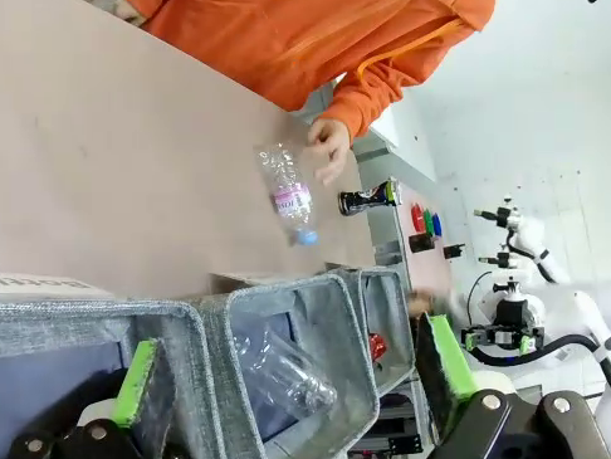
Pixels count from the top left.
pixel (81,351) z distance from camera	348 mm
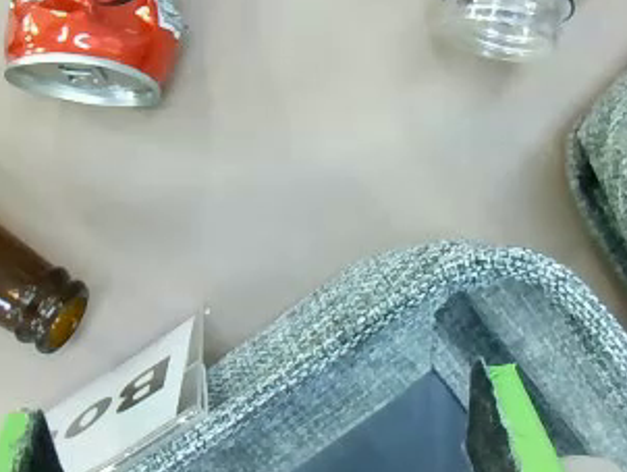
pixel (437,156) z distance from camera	249 mm
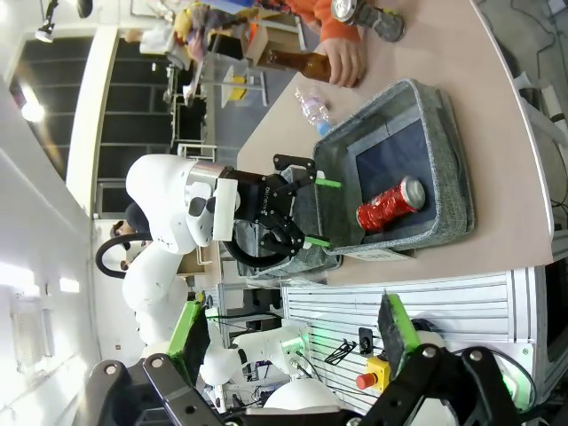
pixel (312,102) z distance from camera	713 mm
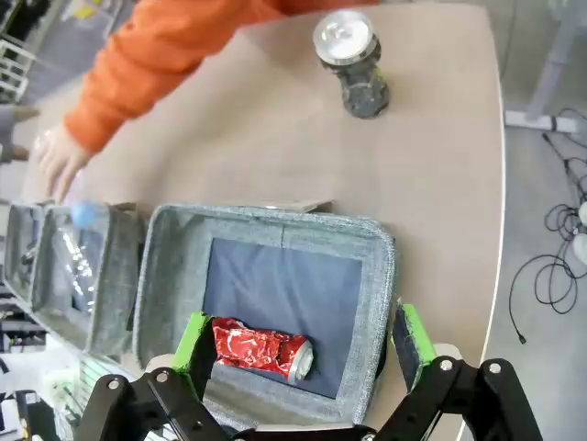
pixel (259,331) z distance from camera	360 mm
